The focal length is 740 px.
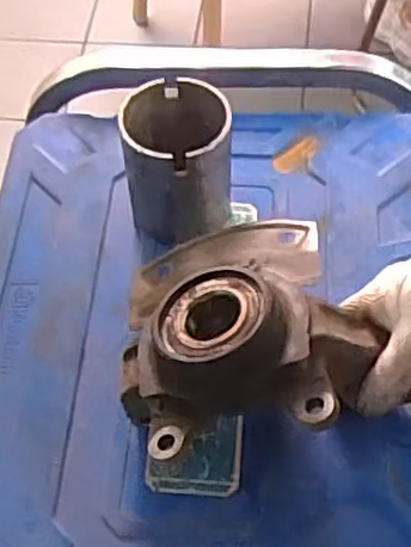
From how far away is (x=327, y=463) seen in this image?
0.515 m

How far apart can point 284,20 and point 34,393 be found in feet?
6.269

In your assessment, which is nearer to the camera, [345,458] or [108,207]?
[345,458]

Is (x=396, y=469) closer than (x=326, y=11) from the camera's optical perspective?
Yes

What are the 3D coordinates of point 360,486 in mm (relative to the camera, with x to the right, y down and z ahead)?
(109, 150, 506)

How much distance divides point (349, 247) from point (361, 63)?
19.9cm

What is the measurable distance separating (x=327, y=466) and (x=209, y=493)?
0.086 metres

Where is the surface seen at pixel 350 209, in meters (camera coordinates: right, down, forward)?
(0.129, -0.054, 0.676)

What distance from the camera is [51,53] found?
2.443 metres

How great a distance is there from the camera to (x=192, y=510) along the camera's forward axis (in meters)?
0.503

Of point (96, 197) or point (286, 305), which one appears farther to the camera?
point (96, 197)

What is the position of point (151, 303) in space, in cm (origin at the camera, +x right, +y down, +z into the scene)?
(-3.9, 2.3, 54.2)

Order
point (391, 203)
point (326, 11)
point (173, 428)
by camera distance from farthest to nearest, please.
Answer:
point (326, 11)
point (391, 203)
point (173, 428)

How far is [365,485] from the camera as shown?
50.6 centimetres

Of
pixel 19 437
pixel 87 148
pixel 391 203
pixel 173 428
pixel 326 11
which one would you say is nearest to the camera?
pixel 173 428

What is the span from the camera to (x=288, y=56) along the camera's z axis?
75.2 cm

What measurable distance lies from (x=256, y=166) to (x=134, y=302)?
0.739 feet

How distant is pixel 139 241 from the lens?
65.9 cm

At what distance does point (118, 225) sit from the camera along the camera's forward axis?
0.667 m

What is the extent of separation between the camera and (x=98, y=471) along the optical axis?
1.731 feet

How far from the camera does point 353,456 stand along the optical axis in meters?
0.515

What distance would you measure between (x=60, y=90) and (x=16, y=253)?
0.670 ft

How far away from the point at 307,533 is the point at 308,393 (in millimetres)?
105
